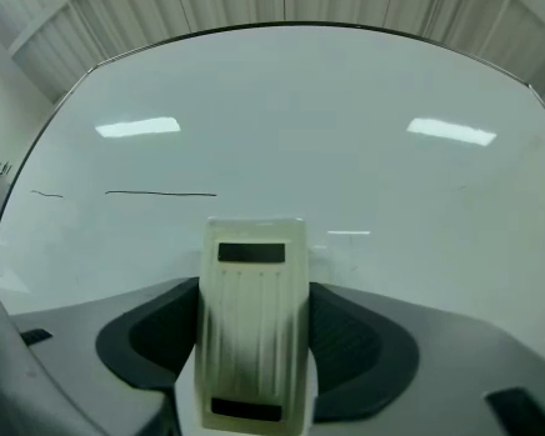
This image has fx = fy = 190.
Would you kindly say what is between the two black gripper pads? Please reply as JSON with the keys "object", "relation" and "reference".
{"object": "cream ridged object with two black strips", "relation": "between", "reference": "two black gripper pads"}

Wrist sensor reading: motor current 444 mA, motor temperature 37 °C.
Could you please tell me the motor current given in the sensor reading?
444 mA

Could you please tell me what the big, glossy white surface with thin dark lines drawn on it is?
It is a whiteboard.

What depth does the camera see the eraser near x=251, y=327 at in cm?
About 9.3 cm

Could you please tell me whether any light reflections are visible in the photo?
Yes, bright reflections of lights are visible towards the left and right.

